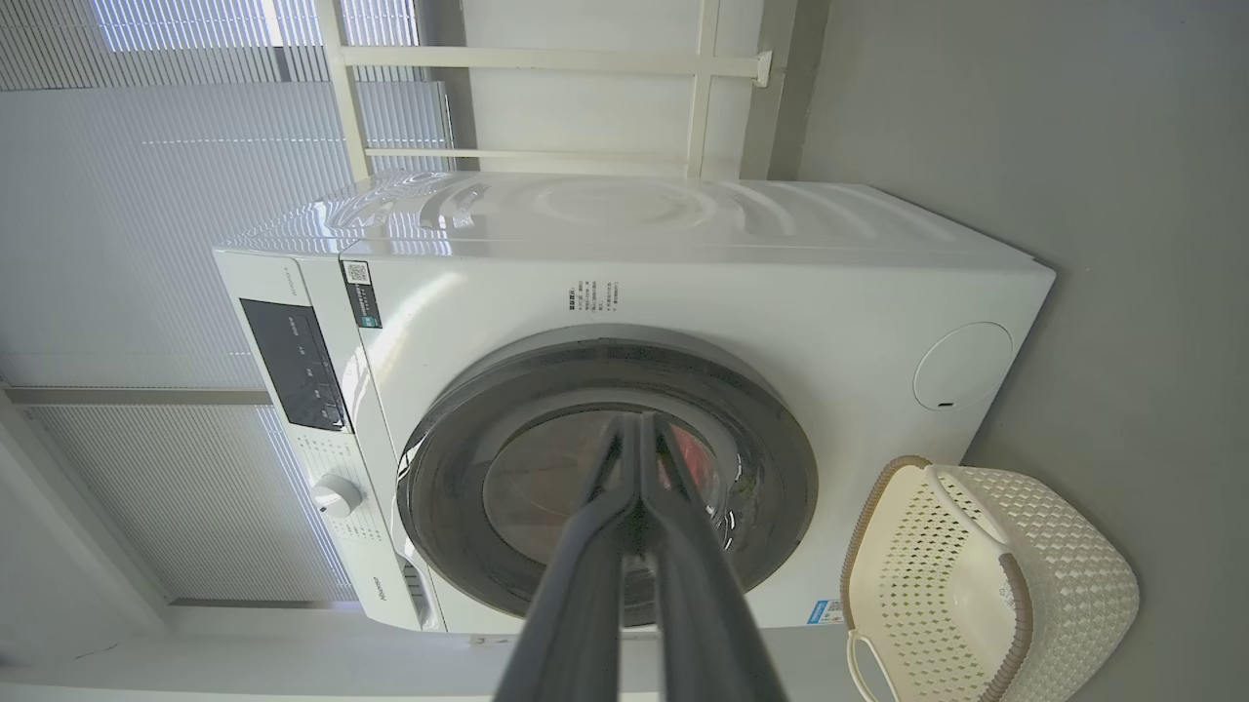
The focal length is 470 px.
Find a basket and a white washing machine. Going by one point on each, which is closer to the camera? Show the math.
Basket: at (990, 596), depth ≈ 51.6 cm
White washing machine: at (483, 308), depth ≈ 41.2 cm
Comparison: 41.2 < 51.6
Closer to the camera: white washing machine
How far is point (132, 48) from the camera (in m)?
0.91
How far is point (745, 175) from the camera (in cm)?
103.1
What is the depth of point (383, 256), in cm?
39.3
